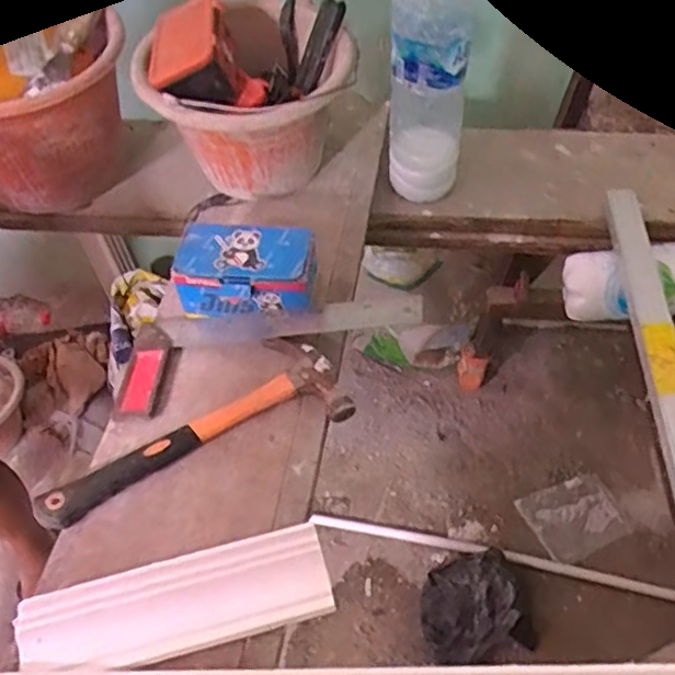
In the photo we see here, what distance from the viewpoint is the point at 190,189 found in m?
1.045

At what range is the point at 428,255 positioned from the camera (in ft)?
4.841

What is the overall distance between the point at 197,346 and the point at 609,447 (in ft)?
3.694

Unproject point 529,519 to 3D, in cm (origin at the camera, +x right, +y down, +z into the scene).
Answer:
(40.2, 38.1, 139.6)

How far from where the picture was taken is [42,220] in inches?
34.93

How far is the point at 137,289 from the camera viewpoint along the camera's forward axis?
1.502m

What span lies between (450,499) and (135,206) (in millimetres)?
894

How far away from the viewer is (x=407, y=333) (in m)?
1.571

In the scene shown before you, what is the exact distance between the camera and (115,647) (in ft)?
1.683

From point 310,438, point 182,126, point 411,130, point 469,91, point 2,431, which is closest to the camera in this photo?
point 310,438

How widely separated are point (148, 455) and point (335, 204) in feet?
1.240

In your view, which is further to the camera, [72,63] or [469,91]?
[469,91]

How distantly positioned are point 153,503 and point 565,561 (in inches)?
39.90

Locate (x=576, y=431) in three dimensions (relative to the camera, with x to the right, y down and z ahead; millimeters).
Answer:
(550, 215, 1529)

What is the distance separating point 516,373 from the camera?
64.68 inches

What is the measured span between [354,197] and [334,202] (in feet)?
0.104

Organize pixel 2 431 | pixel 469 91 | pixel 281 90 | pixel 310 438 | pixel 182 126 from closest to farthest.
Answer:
pixel 310 438
pixel 182 126
pixel 281 90
pixel 469 91
pixel 2 431

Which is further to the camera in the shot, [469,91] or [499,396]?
[499,396]

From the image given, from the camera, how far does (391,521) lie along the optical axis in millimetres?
1407

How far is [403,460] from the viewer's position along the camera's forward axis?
1.501 m

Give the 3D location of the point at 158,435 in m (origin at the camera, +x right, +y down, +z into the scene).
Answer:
(-0.170, 0.093, 0.631)

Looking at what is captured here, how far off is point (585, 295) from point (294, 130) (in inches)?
16.07
